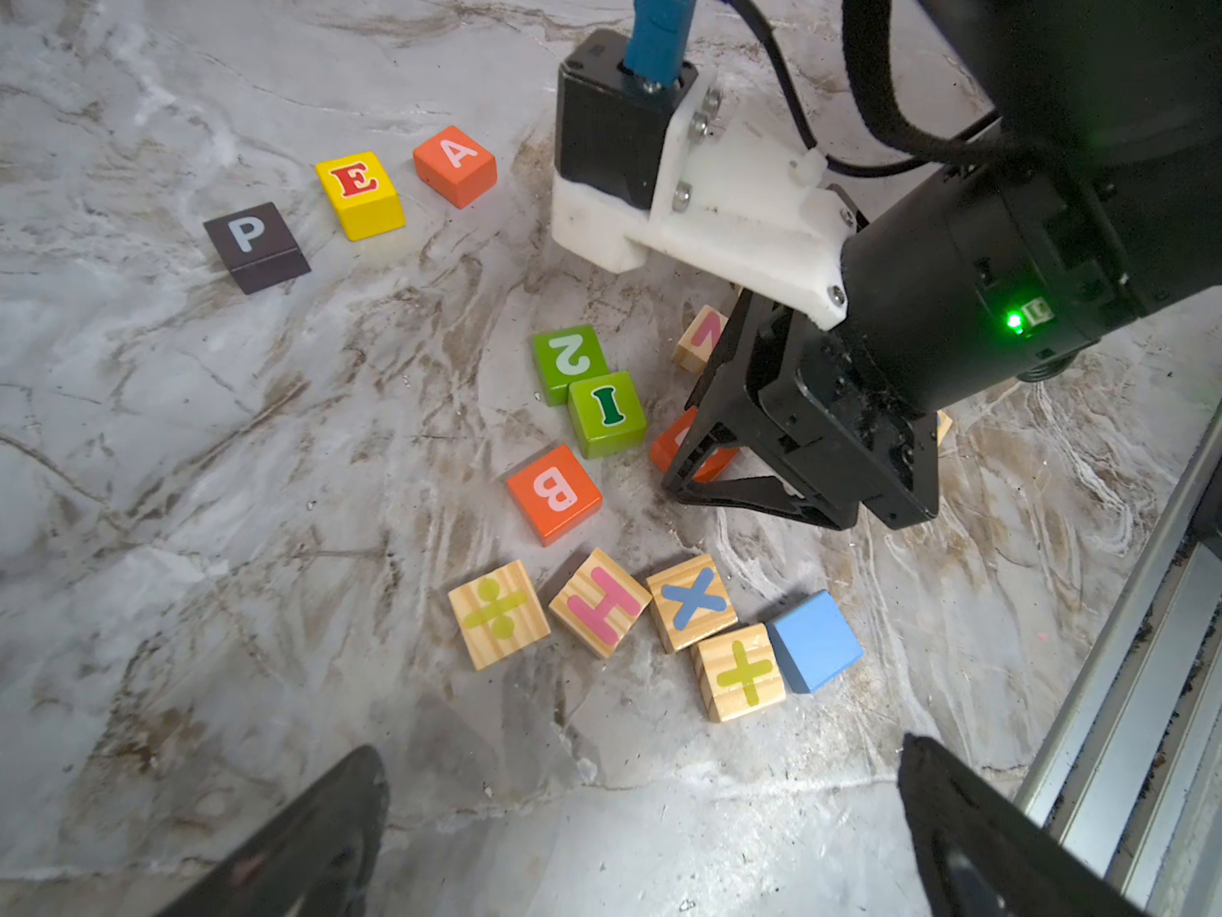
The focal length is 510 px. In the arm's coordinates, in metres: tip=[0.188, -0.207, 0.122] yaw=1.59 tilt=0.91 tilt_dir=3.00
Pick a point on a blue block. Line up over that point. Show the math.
Blue block: at (817, 647)
Spot straight below the gripper: (589, 747)
Offset right in the picture ≈ 0.091 m
Offset up in the picture ≈ 0.035 m
Picture right, in the arm's axes = (cos(yaw), sin(yaw)) = (cos(1.59), sin(1.59)) = (-0.019, 1.000)
Picture up, in the arm's axes = (-sin(yaw), cos(yaw)) = (-1.000, -0.019)
Move = offset right × picture right + offset up × picture up = 0.091 × (-0.019, 1.000) + 0.035 × (-1.000, -0.019) = (-0.037, 0.090) m
Goal = tip + move = (0.188, -0.207) + (-0.037, 0.090) = (0.151, -0.117) m
Distance to move = √((-0.037)² + 0.090²) = 0.097 m
Lined up before moving (within 0.02 m)? 0.097 ≥ 0.02, so no
